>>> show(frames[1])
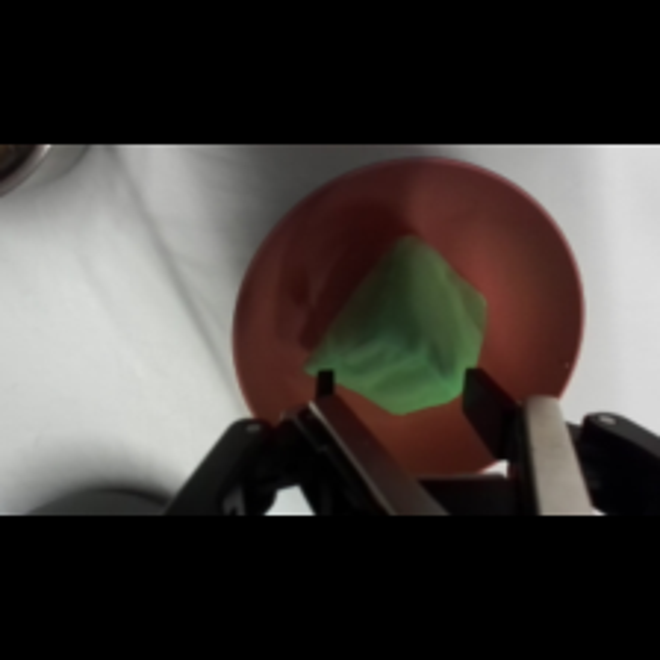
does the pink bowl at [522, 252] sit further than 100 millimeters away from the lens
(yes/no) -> Yes.
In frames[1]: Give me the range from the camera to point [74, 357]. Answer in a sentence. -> That's 231 millimeters.
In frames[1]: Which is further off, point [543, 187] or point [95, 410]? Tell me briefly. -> point [95, 410]
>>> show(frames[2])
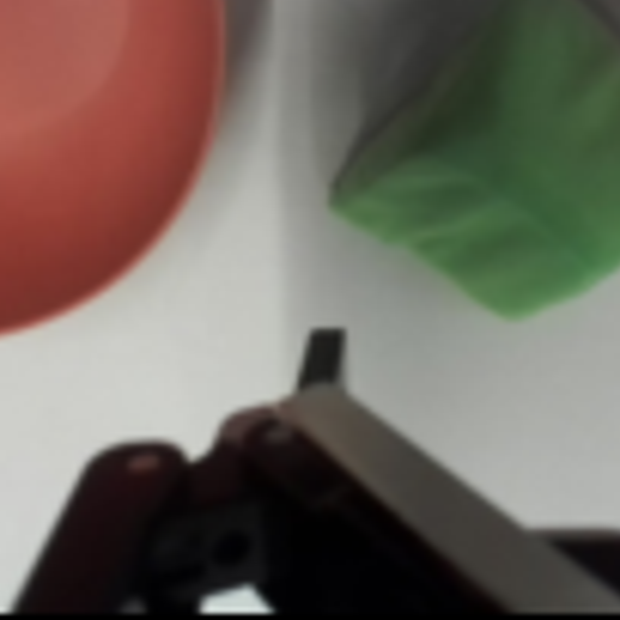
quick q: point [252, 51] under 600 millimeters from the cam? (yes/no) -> Yes.
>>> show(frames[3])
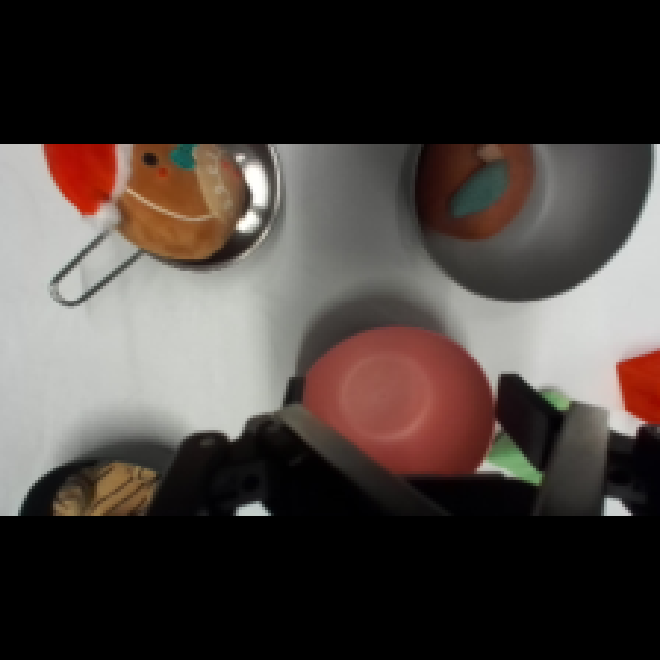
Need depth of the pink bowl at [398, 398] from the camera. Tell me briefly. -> Approximately 358 millimeters.
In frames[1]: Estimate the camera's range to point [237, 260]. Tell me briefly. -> Approximately 217 millimeters.
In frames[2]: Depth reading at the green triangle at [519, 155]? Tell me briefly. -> Approximately 183 millimeters.
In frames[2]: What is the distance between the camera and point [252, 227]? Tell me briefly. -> Looks like 250 millimeters.
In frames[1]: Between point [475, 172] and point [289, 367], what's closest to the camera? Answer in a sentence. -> Point [475, 172] is closer.
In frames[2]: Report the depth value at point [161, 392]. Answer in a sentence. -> That's 284 millimeters.
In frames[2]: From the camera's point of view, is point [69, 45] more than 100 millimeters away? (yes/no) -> Yes.
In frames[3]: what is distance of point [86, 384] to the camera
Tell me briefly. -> Roughly 353 millimeters.
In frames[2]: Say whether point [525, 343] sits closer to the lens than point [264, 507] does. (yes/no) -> No.
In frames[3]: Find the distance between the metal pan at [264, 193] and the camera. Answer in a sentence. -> It's roughly 308 millimeters from the lens.
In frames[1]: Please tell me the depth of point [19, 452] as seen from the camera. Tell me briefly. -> Close to 250 millimeters.
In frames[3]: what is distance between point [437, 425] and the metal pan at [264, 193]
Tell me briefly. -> 272 millimeters or so.
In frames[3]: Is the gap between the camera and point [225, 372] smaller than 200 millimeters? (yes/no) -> No.
